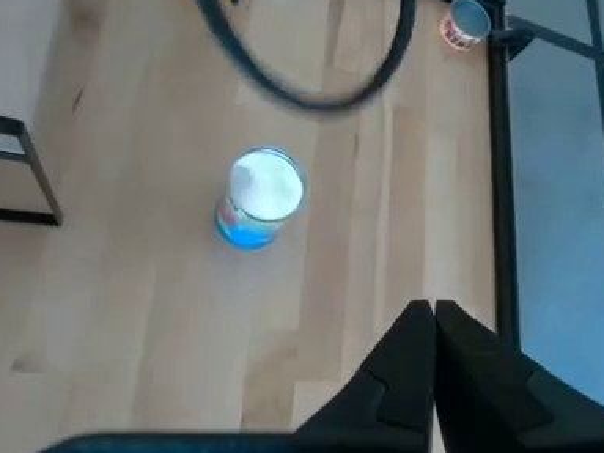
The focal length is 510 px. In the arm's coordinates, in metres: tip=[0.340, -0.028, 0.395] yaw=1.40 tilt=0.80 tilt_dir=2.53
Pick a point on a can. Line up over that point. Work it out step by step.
Can: at (260, 202)
Where the gripper would land: (205, 393)
Gap right in the picture ≈ 0.018 m
Gap up in the picture ≈ 0.153 m
Picture right, in the arm's axes = (cos(yaw), sin(yaw)) = (cos(1.40), sin(1.40)) = (0.170, 0.985)
Picture up, in the arm's axes = (-sin(yaw), cos(yaw)) = (-0.985, 0.170)
Move = gap right · picture right + gap up · picture up = 0.018 · (0.170, 0.985) + 0.153 · (-0.985, 0.170) = (-0.148, 0.044) m
New position = tip + move = (0.340, -0.028) + (-0.148, 0.044) = (0.192, 0.016) m
Length of the move = √((-0.148)² + 0.044²) = 0.154 m
Already lined up (within 0.02 m)? 0.154 ≥ 0.02, so no
